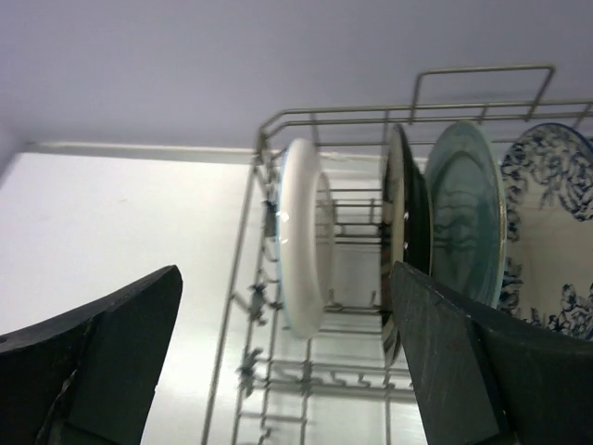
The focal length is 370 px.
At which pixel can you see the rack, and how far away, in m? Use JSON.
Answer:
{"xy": [334, 115], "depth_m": 0.472}

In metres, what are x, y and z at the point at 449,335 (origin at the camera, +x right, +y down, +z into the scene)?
(0.039, 0.028, 0.093)

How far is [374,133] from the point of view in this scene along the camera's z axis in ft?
1.610

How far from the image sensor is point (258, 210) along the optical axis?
563mm

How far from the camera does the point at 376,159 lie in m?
0.566

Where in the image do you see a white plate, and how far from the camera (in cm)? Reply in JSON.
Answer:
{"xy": [301, 251], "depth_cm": 31.3}

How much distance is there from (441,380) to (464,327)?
0.023m

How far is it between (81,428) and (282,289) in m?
0.225

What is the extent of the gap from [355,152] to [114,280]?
410 mm

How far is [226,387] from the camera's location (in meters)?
0.446

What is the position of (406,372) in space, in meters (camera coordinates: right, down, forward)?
(0.122, 0.166, 0.413)

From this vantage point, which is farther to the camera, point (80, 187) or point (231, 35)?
point (80, 187)

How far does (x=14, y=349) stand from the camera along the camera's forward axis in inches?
2.68

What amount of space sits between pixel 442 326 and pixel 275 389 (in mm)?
384

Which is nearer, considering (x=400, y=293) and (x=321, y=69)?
(x=400, y=293)

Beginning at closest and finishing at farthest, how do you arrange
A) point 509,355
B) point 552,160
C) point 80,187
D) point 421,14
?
1. point 509,355
2. point 552,160
3. point 421,14
4. point 80,187

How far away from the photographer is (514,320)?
9.0 cm

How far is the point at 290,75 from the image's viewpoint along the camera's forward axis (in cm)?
47.0

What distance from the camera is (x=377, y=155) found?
0.565 metres
